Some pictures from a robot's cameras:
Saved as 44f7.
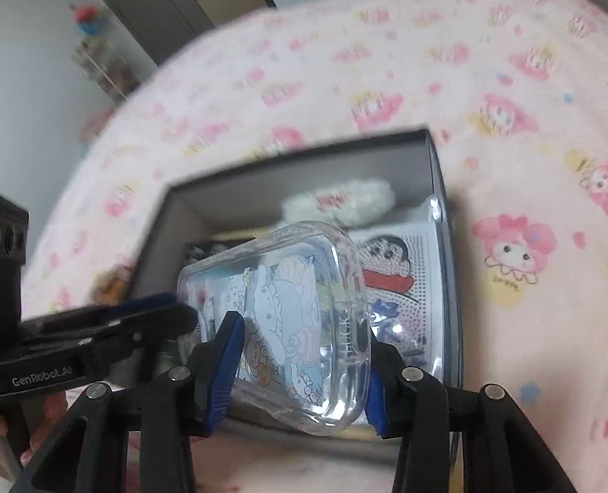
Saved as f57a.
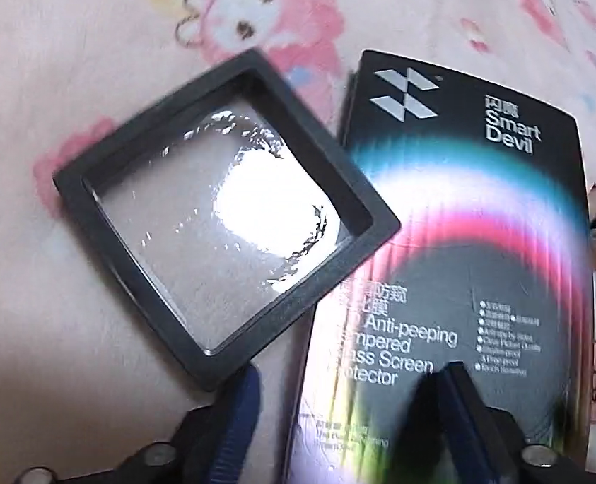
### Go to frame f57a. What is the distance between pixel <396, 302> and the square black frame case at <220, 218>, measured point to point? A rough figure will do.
5 cm.

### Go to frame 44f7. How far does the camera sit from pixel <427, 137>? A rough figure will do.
21 cm.

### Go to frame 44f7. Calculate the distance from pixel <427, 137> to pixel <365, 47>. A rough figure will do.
42 cm.

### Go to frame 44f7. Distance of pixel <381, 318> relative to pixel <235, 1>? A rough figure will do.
205 cm.

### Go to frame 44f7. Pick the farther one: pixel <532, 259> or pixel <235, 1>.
Pixel <235, 1>.

